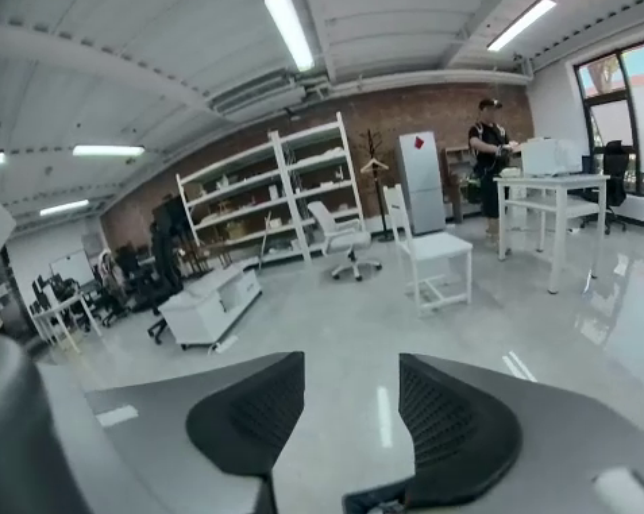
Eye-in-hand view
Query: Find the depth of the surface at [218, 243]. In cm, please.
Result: That's 354.3 centimeters.
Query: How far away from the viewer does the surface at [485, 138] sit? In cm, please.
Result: It's roughly 140.9 centimeters from the lens.
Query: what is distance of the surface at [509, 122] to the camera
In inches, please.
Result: Estimated at 96.2 inches.
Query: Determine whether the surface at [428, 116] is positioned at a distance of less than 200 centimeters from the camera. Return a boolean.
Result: False
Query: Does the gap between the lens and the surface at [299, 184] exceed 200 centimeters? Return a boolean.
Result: True
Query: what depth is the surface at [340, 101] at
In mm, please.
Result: Around 2985 millimeters.
